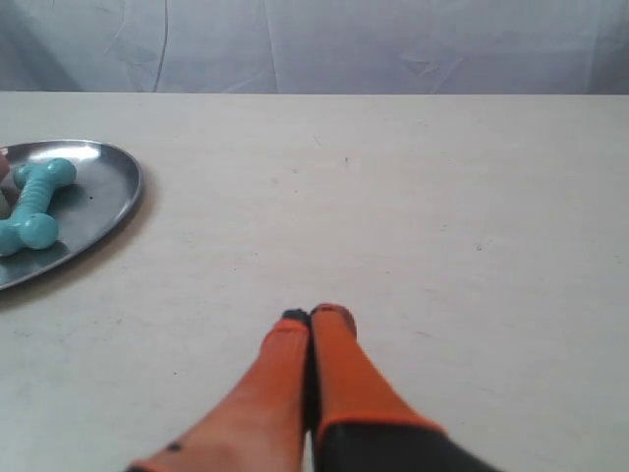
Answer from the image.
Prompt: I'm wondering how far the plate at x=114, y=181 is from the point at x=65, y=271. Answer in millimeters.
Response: It's about 136 mm.

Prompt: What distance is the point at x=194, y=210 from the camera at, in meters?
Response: Somewhere near 0.473 m.

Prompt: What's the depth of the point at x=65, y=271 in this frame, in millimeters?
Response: Looks like 413 mm.

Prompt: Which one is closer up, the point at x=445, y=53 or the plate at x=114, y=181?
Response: The plate at x=114, y=181 is closer to the camera.

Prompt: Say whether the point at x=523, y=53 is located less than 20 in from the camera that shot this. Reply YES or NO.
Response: NO.

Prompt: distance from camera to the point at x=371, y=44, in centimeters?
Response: It's roughly 75.7 cm from the lens.

